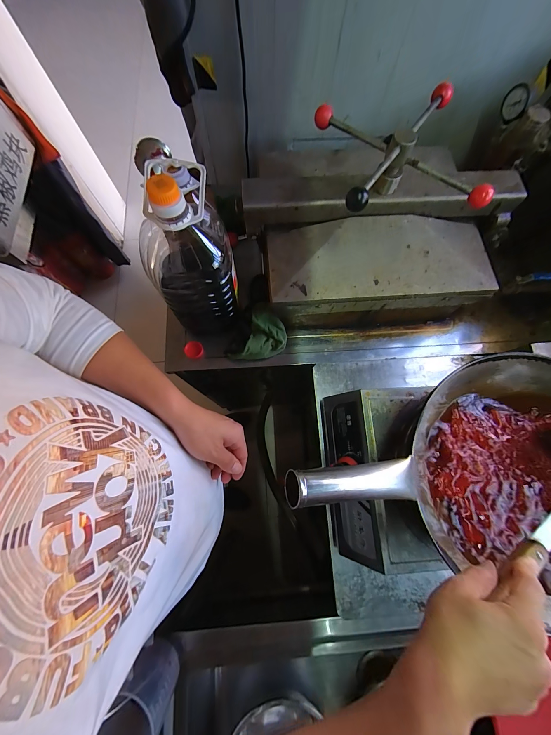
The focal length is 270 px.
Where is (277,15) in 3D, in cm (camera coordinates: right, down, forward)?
(0.4, -75.5, 57.5)

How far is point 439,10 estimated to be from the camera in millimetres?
578

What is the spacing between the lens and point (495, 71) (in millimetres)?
644

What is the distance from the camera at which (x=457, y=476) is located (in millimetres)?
399

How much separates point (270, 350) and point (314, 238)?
0.25m

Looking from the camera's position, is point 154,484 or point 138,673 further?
point 138,673

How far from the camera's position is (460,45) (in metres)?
0.62

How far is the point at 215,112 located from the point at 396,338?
0.77m

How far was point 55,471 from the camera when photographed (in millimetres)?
183

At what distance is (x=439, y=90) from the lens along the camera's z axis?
0.48m

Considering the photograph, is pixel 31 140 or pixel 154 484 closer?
pixel 154 484

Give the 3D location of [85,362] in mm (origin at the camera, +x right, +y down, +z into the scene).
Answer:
(-233, -6, 328)

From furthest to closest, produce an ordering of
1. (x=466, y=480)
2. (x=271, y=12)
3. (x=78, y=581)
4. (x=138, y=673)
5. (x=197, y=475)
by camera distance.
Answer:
(x=271, y=12), (x=138, y=673), (x=466, y=480), (x=197, y=475), (x=78, y=581)

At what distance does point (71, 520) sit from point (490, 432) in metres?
0.53

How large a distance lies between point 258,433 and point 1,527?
0.85 meters

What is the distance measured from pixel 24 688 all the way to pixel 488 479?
519mm

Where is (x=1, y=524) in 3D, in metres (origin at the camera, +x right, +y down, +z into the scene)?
(-0.154, 0.089, 0.151)

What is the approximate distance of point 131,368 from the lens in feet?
1.12

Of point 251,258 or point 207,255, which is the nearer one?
point 207,255

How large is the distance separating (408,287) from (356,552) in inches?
20.03

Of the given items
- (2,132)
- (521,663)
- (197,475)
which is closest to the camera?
(521,663)

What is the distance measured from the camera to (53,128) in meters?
1.30

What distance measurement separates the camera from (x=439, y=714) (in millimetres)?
197
